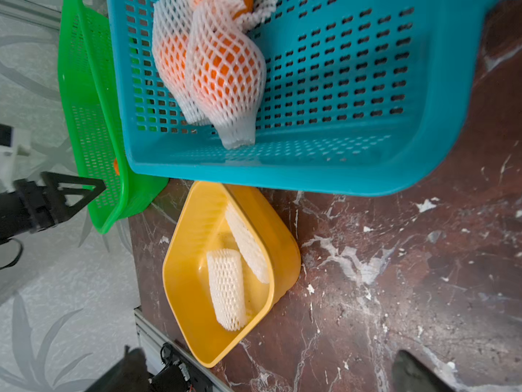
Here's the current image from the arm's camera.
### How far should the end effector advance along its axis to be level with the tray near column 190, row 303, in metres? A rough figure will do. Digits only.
0.24

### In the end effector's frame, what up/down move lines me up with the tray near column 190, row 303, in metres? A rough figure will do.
0.20 down

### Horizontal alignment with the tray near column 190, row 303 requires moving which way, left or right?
left

